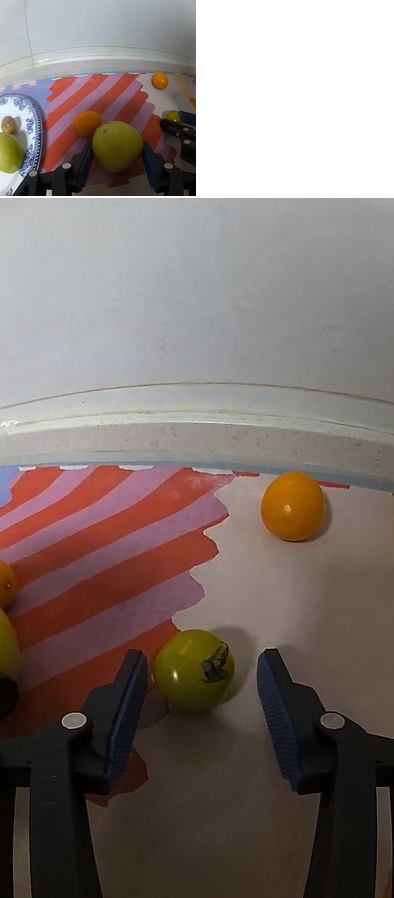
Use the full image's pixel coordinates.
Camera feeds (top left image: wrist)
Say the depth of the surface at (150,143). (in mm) That's 136 millimeters.
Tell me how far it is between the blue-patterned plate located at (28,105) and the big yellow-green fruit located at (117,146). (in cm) Around 15.9 centimeters, point to point.
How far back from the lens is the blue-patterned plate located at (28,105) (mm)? 172 millimeters.
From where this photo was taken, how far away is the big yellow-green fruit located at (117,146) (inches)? I'd say 3.4 inches.
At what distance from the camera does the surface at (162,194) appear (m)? The depth is 0.085 meters.
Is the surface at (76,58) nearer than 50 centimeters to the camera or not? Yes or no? Yes.
